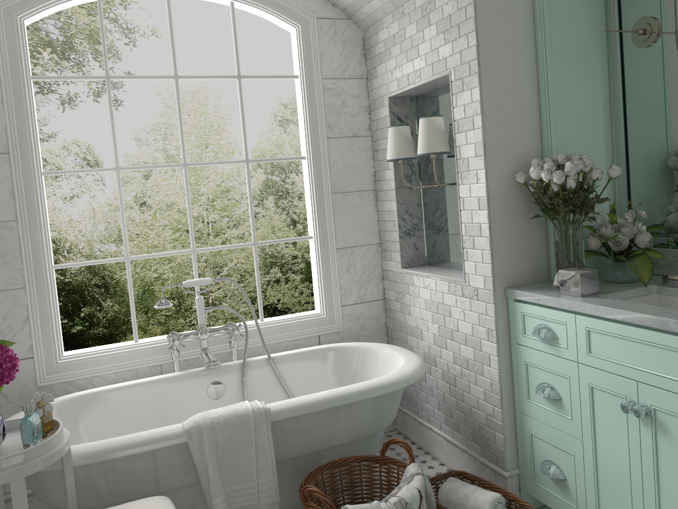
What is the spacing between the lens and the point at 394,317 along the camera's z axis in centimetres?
393

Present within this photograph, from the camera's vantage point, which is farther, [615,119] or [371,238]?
[371,238]

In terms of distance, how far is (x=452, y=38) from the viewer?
2999 mm

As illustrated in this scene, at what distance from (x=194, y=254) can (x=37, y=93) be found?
18.1ft

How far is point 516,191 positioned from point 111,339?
22.3ft

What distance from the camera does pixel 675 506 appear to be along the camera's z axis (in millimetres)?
2164

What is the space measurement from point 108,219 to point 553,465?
690 cm

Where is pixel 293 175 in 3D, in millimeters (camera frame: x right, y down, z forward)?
(-703, -844, 9098)

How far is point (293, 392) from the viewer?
3.46 m

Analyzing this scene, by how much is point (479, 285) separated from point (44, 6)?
2.76 metres

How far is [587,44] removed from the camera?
3020 mm

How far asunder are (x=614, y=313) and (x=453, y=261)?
4.25ft

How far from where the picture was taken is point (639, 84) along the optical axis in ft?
9.63

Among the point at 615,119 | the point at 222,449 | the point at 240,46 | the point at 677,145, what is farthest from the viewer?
the point at 240,46

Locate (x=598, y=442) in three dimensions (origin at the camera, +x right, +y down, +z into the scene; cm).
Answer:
(110, 90, 248)

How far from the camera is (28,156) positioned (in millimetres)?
3172

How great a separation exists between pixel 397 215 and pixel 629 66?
1527 mm

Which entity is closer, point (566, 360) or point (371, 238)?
point (566, 360)

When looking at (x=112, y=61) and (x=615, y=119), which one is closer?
(x=615, y=119)

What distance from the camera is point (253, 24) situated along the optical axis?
8791mm

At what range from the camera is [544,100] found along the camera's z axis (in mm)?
2944

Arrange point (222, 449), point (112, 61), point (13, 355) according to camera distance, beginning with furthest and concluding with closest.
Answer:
point (112, 61) > point (222, 449) > point (13, 355)

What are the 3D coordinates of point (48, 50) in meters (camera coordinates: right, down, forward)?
(-3.83, -2.36, 7.75)
